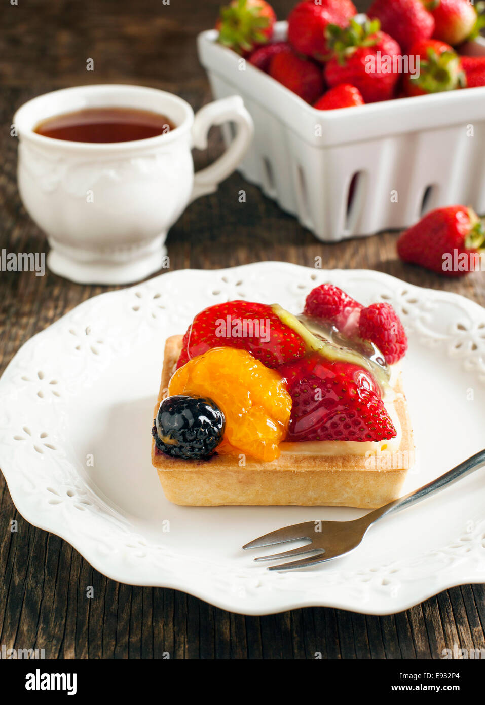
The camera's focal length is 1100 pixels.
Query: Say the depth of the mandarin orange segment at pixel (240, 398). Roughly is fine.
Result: Close to 34 cm.
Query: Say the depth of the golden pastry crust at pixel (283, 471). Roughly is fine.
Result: Close to 34 cm.
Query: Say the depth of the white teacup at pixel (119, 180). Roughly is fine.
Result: Close to 45 cm.
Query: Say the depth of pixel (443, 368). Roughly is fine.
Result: Close to 40 cm.
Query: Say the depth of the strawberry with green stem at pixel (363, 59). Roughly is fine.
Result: Close to 48 cm.
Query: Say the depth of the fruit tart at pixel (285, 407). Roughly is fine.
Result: Close to 34 cm.
